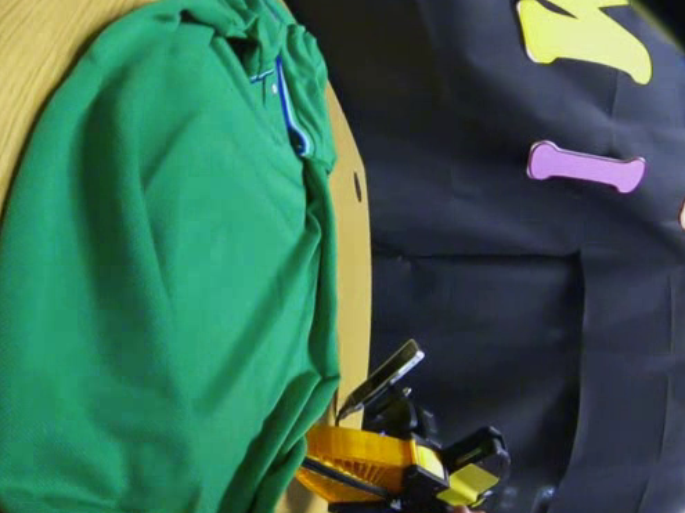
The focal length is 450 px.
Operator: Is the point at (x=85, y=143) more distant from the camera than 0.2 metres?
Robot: No.
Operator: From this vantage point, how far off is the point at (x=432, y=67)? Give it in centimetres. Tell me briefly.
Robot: The point at (x=432, y=67) is at a depth of 59.5 centimetres.
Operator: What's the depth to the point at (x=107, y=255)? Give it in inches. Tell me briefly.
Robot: From where the picture was taken, the point at (x=107, y=255) is about 4.1 inches away.
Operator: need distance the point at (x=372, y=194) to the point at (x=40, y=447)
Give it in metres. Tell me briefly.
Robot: Between the point at (x=372, y=194) and the point at (x=40, y=447), the distance is 0.912 metres.
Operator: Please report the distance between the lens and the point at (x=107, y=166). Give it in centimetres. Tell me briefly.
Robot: The camera sees the point at (x=107, y=166) at a depth of 10.6 centimetres.
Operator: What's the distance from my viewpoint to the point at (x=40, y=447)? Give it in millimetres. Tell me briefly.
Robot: The z-distance from the camera to the point at (x=40, y=447) is 75 millimetres.
